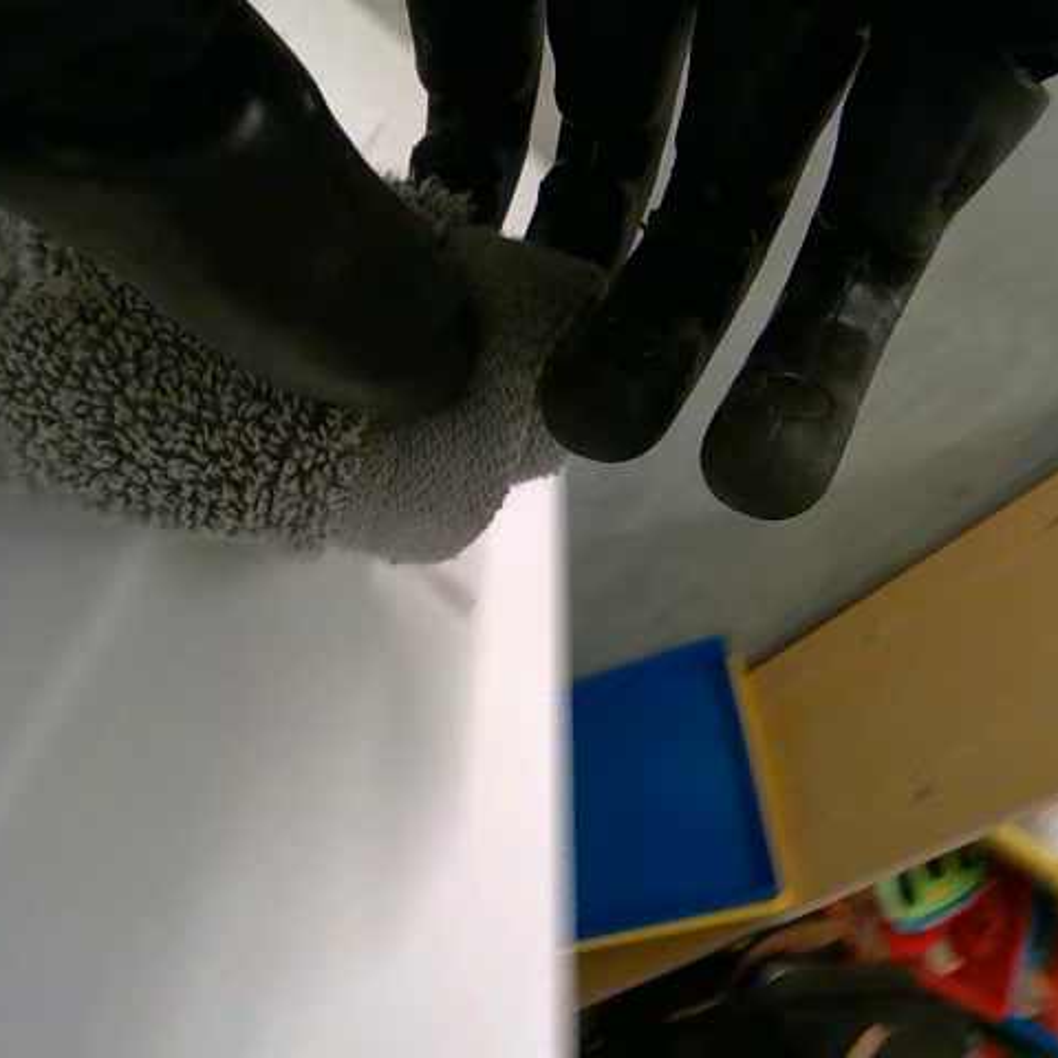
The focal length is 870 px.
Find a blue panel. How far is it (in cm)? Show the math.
Location: (668, 796)
Edge pixels: (625, 666), (680, 920)
Apparent size = √((680 - 625)² + (920 - 666)²) = 260 px
Actual size ≈ 29.3 cm
Distance from the camera = focal length × actual size / apparent size = 870 × 29.3 / 260 = 98.0 cm
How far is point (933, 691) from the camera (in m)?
0.820
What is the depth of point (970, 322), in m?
0.739
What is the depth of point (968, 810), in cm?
73.9
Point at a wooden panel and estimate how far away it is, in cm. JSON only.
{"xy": [944, 686], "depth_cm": 81.2}
